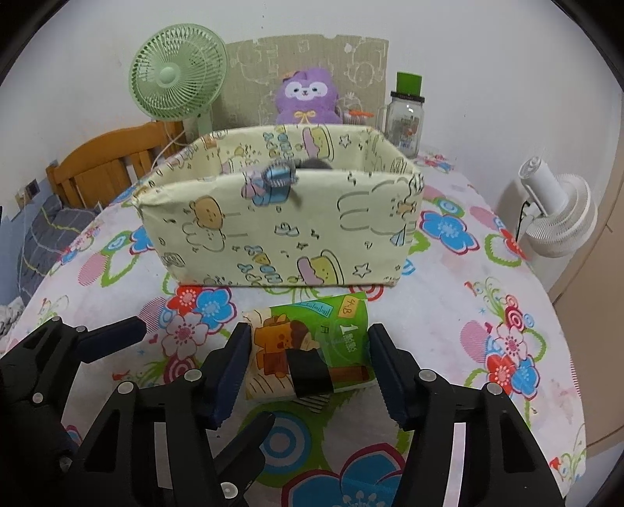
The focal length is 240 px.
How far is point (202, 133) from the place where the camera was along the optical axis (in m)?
0.462

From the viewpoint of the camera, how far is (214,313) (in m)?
0.180

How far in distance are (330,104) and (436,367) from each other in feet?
1.658

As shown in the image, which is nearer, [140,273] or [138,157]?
[140,273]

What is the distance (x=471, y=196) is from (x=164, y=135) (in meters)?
0.777

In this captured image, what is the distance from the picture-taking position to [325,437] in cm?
11.5

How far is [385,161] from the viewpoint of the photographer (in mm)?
182

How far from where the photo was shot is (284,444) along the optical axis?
112 millimetres

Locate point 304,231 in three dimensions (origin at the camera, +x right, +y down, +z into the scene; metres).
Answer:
(-0.003, -0.023, 0.150)

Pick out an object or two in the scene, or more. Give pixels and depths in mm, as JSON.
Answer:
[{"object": "fabric bin", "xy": [281, 230], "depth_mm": 150}, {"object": "tissue pack", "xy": [312, 347], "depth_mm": 114}, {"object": "floral tablecloth", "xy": [488, 312], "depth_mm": 171}]

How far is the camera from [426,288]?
195 mm

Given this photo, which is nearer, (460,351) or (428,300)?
(460,351)

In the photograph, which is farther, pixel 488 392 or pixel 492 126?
pixel 492 126

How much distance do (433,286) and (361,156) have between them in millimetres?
162

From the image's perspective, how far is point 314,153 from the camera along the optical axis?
251 millimetres

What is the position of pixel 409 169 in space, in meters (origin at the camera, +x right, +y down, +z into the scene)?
(0.066, -0.065, 0.140)

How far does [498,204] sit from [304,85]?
2.261 ft

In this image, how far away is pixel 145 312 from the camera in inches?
7.04
